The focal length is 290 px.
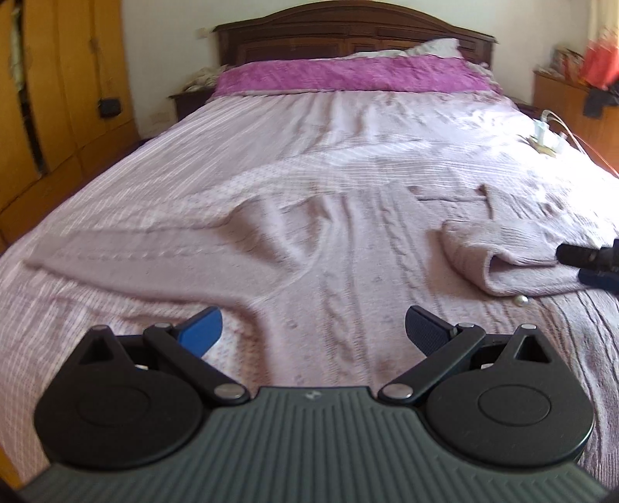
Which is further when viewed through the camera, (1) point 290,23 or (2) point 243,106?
(1) point 290,23

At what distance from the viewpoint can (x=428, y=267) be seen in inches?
10.76

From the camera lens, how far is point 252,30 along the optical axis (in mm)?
1650

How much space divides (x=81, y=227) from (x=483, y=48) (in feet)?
8.37

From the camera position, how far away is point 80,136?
1.45 m

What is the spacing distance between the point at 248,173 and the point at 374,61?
1434 millimetres

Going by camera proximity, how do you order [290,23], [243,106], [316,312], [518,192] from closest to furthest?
[316,312] < [518,192] < [243,106] < [290,23]

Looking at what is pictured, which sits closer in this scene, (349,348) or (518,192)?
(349,348)

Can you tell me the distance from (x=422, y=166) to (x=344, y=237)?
0.25 metres

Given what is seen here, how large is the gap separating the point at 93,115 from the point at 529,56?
3.54 meters

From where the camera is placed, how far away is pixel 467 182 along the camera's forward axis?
1.395ft

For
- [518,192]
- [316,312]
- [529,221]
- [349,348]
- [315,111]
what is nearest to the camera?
[349,348]

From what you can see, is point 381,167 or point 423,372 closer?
point 423,372

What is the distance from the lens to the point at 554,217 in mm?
326

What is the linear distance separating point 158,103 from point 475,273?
8.626ft

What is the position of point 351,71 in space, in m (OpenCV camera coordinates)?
(0.196, -0.889, 1.336)

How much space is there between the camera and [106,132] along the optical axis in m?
1.74

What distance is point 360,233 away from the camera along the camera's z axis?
322mm

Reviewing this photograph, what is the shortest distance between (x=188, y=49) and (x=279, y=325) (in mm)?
2410

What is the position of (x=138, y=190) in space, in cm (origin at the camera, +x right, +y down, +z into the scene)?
(-32.1, -8.9, 45.2)

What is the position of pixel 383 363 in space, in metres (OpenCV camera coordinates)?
(0.050, 0.090, 0.192)

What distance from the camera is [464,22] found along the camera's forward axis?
1503mm

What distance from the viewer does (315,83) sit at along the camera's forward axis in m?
1.32
